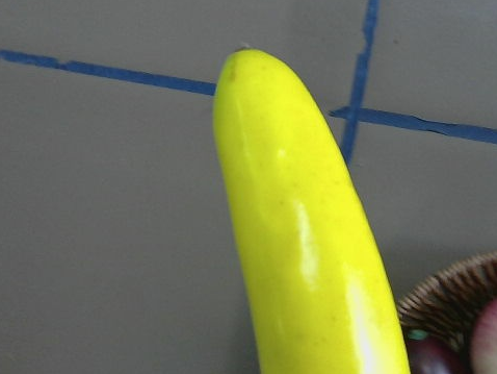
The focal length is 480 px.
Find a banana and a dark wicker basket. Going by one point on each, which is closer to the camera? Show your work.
Banana: pixel (331, 350), depth ≈ 12.5 cm
Dark wicker basket: pixel (444, 305), depth ≈ 31.2 cm
Compare the depths: 12.5 < 31.2
Answer: banana
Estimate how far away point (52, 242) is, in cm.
41.7
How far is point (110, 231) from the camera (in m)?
0.404
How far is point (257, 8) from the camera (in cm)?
38.8
